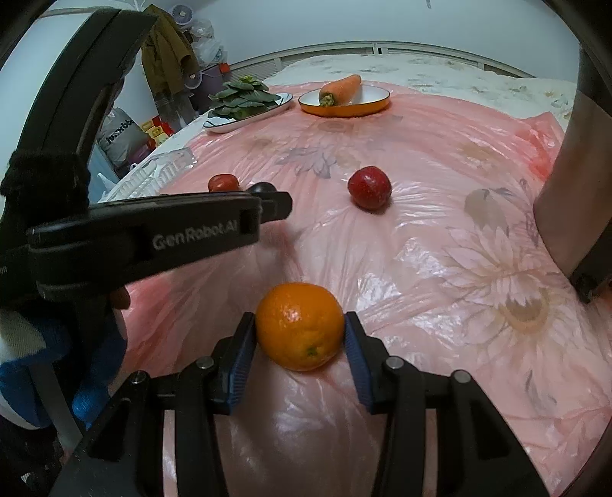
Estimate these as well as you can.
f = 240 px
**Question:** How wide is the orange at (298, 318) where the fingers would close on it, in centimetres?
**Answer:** 4.1 centimetres.

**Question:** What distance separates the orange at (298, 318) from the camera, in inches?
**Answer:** 3.9 inches.

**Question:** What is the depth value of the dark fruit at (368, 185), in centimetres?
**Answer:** 16.7 centimetres.

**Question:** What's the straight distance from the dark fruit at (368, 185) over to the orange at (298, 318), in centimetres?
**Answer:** 11.8 centimetres.

